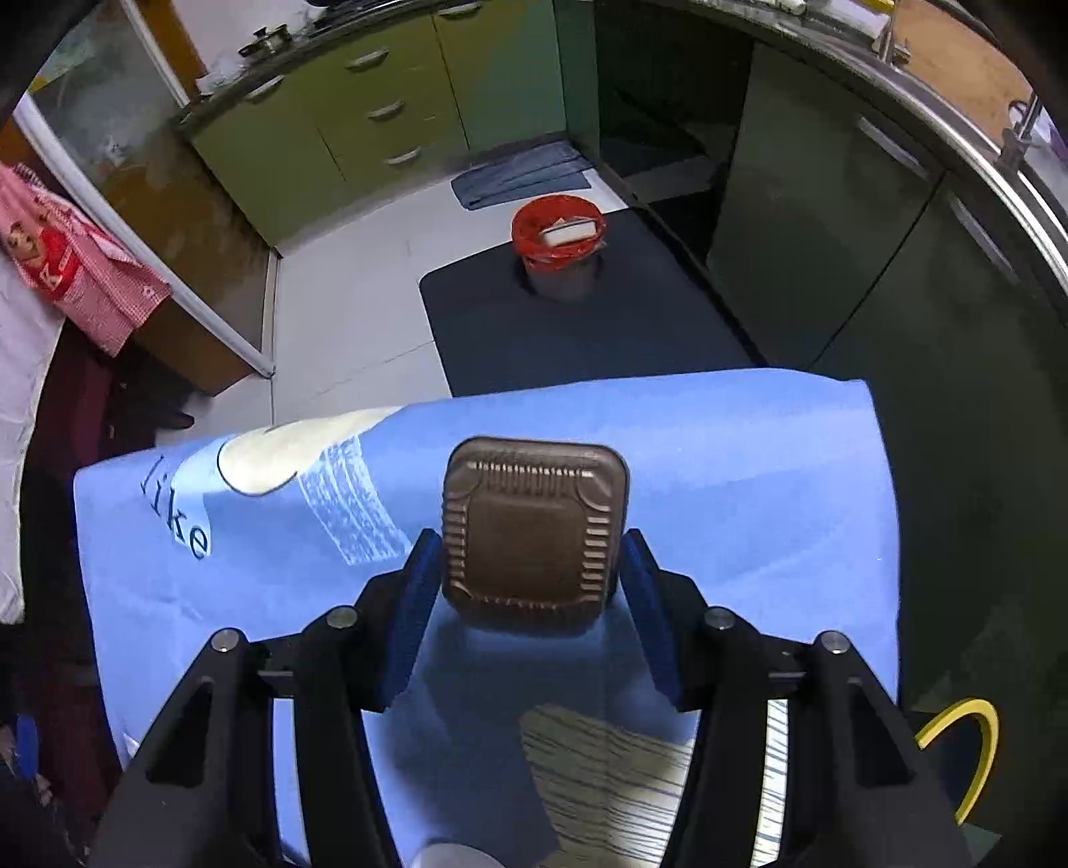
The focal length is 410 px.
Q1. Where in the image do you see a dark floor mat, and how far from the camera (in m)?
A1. (x=568, y=320), 1.08 m

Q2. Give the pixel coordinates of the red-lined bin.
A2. (x=559, y=234)

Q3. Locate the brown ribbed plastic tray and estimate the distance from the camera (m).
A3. (x=535, y=528), 0.11 m

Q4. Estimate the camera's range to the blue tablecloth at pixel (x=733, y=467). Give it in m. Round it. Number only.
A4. 0.15

